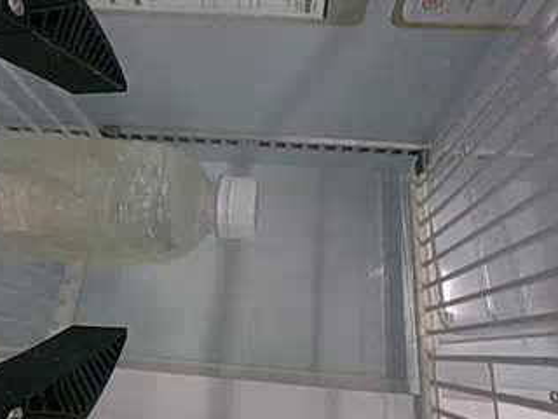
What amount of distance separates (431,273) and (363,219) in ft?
0.251

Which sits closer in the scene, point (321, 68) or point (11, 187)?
point (11, 187)

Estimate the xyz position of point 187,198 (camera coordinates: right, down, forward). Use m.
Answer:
(-0.040, -0.005, 0.163)

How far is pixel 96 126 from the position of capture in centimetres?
31.8

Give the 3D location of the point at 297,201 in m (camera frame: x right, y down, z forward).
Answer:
(0.016, -0.007, 0.340)

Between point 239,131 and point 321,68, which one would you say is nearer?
point 321,68

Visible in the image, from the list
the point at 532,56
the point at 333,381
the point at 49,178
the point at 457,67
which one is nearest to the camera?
the point at 49,178

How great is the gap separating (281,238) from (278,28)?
173 millimetres

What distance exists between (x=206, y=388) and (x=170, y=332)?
5.2 centimetres

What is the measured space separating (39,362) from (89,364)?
0.052ft

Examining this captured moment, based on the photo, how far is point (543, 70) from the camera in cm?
17.1

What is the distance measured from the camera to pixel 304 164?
348 mm

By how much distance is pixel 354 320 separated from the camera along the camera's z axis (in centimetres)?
30.9

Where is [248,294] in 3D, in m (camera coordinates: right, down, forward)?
(-0.026, 0.070, 0.313)

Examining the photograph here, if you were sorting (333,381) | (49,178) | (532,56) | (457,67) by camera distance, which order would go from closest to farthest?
(49,178)
(532,56)
(457,67)
(333,381)

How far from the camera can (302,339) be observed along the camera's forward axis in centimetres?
30.2

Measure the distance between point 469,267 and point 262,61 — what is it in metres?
0.176

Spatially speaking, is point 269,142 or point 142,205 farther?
point 269,142

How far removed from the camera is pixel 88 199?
5.98 inches

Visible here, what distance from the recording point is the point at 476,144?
0.760 ft

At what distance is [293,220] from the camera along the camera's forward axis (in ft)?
1.100

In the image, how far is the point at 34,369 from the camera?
0.117 metres

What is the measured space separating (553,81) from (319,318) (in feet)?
0.722
